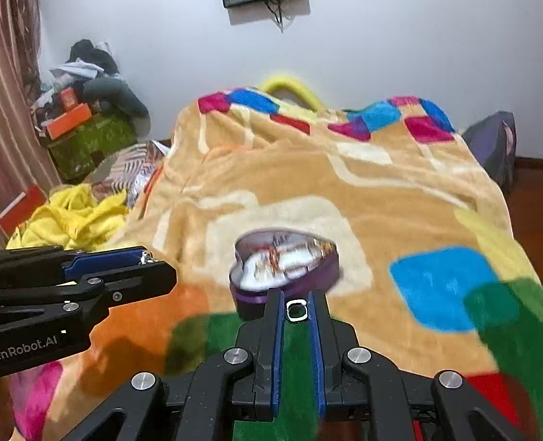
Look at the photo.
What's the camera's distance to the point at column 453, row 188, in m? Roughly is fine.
Its depth is about 0.47 meters.
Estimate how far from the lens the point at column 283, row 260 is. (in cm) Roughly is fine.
It's roughly 28 centimeters from the lens.
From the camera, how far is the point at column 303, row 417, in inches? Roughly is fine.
6 inches or so.
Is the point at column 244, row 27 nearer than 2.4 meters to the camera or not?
Yep
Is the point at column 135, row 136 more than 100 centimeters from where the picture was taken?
Yep
